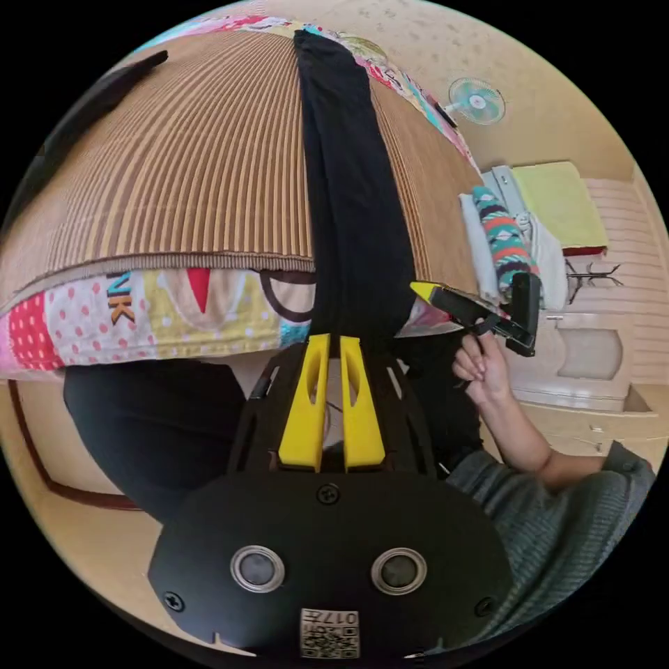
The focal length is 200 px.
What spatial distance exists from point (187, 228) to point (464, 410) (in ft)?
2.17

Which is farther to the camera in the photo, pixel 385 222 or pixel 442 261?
pixel 442 261

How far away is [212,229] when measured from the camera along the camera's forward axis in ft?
0.47

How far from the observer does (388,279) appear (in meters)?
0.26

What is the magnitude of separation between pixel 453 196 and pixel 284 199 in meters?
0.65

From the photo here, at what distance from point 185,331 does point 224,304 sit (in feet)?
0.16

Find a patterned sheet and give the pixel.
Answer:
(139, 314)

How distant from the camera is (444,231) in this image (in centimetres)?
41.4

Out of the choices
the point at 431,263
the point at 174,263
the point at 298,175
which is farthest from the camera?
the point at 431,263

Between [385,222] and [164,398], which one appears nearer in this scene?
[164,398]

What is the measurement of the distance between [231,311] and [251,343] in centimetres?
4.2

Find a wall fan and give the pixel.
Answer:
(478,102)

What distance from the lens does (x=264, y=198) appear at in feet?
0.56

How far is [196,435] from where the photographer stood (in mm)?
156

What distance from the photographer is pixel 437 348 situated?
1.952 feet

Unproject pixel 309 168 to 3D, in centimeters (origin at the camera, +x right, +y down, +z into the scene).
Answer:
(-3.5, -22.0, 19.1)

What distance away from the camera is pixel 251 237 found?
6.60 inches

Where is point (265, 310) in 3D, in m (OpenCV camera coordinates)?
(-0.075, -0.033, 0.196)

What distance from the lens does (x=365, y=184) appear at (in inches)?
9.39

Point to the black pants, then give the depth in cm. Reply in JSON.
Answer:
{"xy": [352, 189], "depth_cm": 22.4}

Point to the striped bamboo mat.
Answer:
(180, 174)
